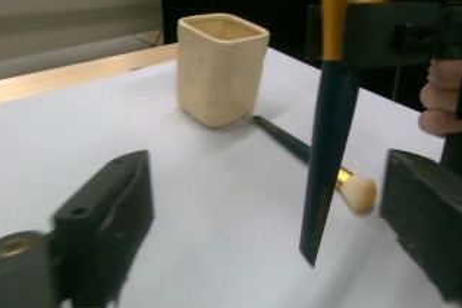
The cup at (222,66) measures 3.8 inches across.
